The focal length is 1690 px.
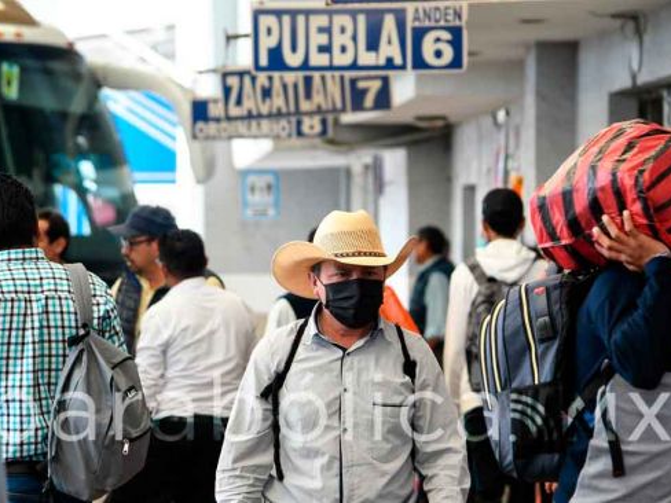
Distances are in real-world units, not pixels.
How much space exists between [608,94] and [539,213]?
9757 millimetres

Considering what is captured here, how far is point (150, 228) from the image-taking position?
30.0 feet

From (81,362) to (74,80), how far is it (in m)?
8.27

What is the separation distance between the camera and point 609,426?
4446mm

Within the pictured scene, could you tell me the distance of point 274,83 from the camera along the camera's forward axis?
14.5 metres

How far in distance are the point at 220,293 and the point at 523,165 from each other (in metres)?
8.61

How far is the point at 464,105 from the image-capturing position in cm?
1978

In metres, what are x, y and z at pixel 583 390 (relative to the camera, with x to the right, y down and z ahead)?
(0.66, 0.37, 4.49)

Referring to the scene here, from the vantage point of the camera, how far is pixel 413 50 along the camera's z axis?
9.59 metres

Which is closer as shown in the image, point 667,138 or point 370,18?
point 667,138

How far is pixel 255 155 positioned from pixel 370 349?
2763cm

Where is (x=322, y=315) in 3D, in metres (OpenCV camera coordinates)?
(-0.04, 0.21, 5.54)

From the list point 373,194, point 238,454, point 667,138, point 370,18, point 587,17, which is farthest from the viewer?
point 373,194

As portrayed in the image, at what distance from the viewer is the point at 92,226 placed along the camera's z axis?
44.5ft

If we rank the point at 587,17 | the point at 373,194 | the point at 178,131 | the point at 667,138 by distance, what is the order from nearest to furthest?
the point at 667,138 < the point at 587,17 < the point at 178,131 < the point at 373,194

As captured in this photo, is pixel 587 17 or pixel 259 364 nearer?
pixel 259 364

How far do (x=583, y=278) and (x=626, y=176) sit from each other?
1.18ft

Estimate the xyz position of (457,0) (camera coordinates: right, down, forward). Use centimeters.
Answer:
(69, -143, 965)

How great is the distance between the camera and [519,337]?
4591mm

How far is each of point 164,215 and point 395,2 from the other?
1.86 m

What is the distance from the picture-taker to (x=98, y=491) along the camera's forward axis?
5.91m

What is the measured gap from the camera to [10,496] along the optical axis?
5.87 m

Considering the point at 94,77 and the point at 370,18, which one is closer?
the point at 370,18
